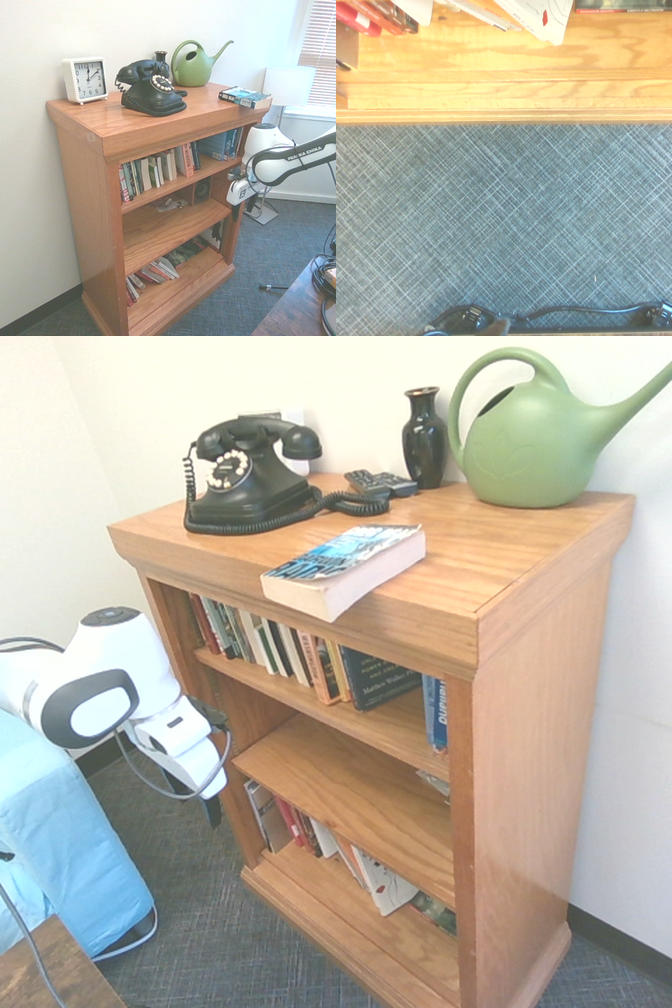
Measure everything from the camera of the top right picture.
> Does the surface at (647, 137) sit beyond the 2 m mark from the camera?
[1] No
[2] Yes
1
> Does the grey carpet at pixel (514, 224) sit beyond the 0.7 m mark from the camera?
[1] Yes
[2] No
1
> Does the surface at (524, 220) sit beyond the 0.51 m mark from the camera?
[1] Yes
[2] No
1
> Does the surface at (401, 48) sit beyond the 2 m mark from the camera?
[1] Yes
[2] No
2
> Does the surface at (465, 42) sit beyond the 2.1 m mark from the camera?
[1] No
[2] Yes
1
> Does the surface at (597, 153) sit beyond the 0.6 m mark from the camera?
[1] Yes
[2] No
1
